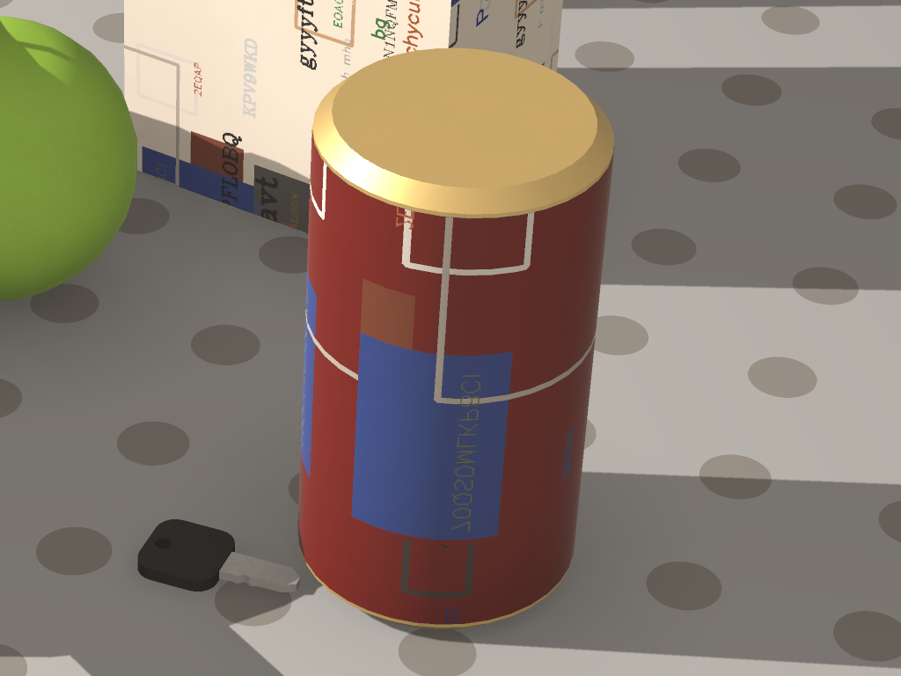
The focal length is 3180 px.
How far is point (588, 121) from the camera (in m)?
0.693
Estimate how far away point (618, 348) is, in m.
0.835
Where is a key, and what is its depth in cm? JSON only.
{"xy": [206, 560], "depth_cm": 74.9}
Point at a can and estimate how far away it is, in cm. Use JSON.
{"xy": [450, 334], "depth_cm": 68.5}
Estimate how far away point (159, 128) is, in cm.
87.8
